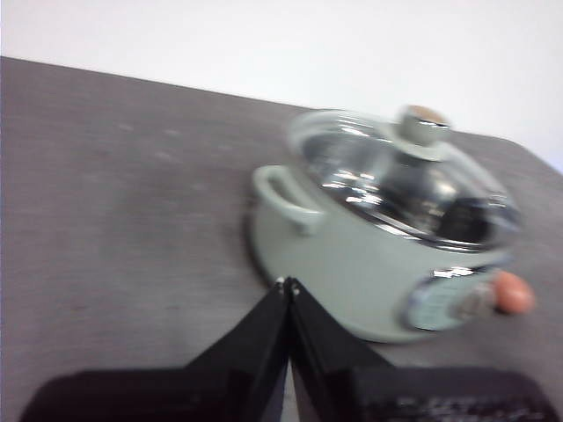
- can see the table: true
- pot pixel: [352, 265]
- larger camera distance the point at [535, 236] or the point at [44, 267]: the point at [535, 236]
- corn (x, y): not in view
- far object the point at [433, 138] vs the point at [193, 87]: the point at [193, 87]
